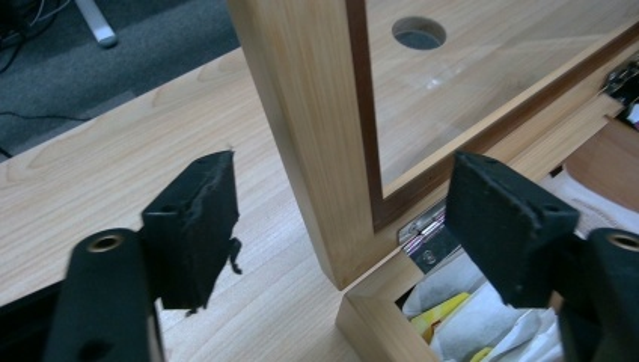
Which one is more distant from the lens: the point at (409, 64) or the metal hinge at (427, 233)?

The point at (409, 64).

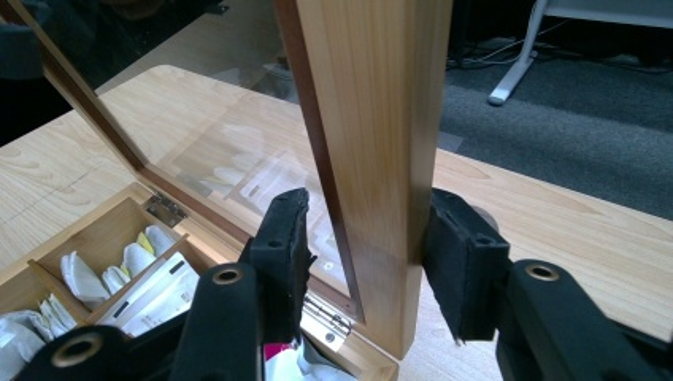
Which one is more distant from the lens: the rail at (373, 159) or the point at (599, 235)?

The point at (599, 235).

